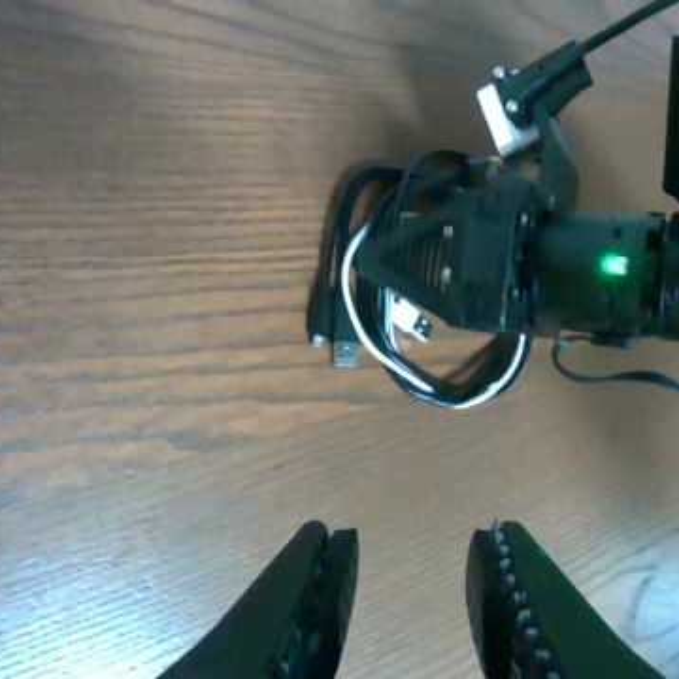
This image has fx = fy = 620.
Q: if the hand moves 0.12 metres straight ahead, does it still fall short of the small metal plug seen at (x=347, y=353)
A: yes
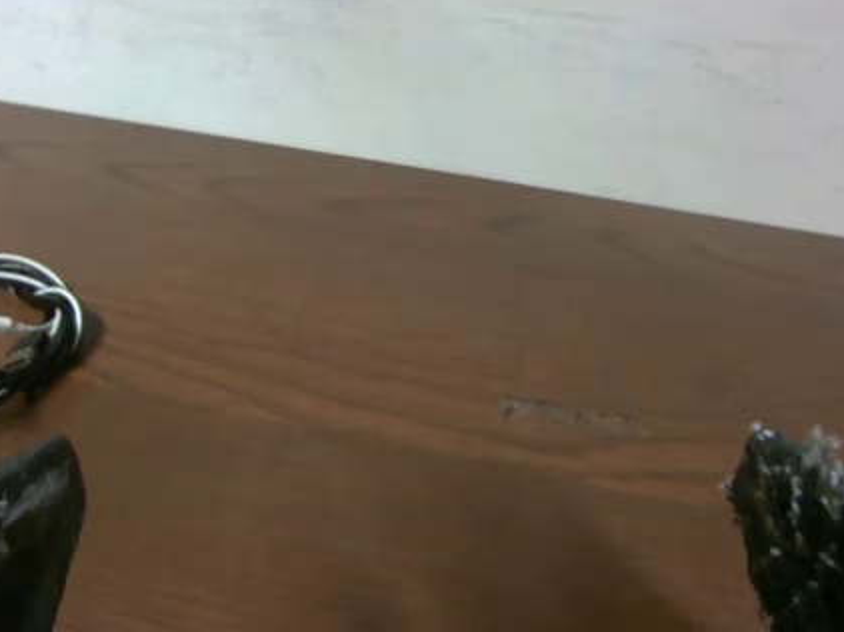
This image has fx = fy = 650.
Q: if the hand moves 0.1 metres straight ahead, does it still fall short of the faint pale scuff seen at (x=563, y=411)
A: yes
